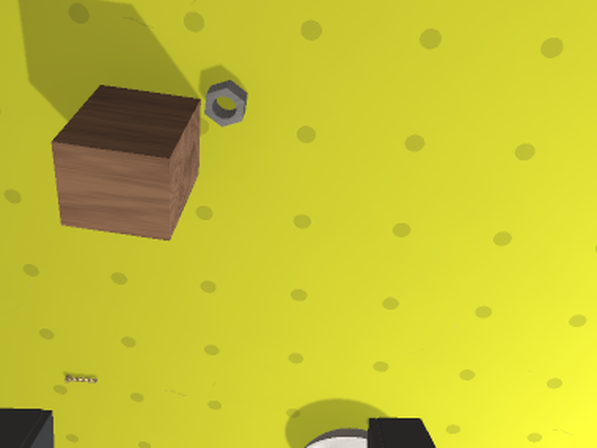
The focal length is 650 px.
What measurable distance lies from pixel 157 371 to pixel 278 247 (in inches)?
5.71

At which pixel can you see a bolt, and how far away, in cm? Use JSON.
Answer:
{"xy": [79, 379], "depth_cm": 46.7}

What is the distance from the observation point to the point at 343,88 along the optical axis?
1.041ft

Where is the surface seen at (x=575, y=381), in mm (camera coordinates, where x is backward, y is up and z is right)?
(-423, -101, 180)

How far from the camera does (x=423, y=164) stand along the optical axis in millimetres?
339

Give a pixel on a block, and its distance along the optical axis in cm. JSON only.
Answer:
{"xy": [128, 162], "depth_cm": 28.4}

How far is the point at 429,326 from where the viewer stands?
407mm

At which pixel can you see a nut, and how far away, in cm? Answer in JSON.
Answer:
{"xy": [223, 113], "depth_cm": 32.7}

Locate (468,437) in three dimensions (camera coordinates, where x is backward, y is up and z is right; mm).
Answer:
(-468, -150, 121)

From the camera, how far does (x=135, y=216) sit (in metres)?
0.302

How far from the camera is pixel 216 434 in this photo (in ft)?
1.622

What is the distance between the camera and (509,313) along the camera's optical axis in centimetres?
39.5

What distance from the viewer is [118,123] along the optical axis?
0.985 ft

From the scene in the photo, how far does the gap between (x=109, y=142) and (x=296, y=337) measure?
0.639 ft

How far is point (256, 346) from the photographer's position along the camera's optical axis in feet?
1.423
